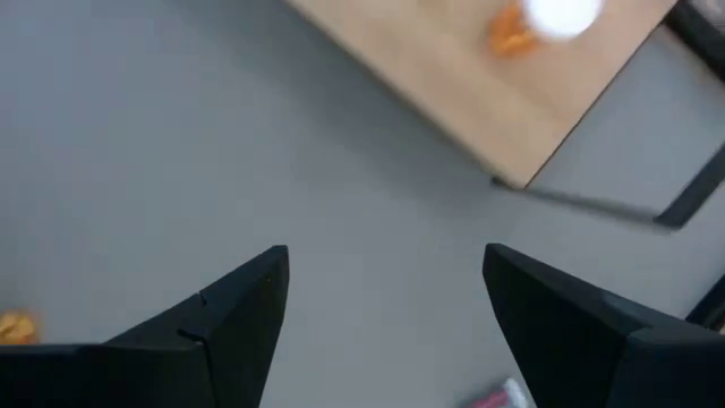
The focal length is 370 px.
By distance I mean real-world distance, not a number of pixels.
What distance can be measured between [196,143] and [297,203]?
100mm

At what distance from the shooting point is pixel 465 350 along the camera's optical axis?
1.158ft

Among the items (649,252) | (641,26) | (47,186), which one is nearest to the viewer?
(641,26)

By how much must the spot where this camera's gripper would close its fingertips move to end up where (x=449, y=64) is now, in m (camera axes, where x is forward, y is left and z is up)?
(0.165, -0.057, 0.122)

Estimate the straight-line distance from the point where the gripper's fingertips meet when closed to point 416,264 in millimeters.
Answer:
237

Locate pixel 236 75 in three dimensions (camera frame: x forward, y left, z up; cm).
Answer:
(30.8, 10.2, 10.7)

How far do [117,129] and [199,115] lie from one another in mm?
71

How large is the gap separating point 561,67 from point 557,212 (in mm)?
131

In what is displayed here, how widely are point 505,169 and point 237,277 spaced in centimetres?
25.0

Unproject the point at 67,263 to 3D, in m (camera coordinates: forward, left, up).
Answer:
(0.322, 0.257, -0.054)

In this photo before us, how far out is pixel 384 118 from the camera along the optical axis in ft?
1.047

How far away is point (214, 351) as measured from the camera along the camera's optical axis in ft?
0.204

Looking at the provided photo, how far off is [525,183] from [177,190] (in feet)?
0.950

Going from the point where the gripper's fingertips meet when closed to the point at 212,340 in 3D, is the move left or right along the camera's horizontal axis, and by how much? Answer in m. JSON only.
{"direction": "left", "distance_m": 0.035}

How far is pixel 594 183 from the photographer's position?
1.100 feet

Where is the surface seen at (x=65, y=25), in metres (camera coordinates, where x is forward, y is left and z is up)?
(0.297, 0.239, 0.144)

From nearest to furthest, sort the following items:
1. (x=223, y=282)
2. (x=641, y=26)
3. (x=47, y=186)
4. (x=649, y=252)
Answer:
(x=223, y=282) → (x=641, y=26) → (x=47, y=186) → (x=649, y=252)

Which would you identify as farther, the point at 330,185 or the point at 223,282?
the point at 330,185

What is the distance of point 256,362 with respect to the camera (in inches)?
3.21

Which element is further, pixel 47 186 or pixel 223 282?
pixel 47 186

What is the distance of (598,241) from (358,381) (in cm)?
26.3

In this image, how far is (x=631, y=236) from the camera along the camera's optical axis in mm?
345

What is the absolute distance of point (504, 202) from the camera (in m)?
0.335

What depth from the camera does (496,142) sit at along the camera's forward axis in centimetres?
28.3

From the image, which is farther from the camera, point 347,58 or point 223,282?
point 347,58

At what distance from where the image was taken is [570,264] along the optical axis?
0.347 metres

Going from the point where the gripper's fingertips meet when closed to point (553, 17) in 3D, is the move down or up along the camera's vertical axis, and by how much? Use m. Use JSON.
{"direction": "up", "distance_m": 0.125}
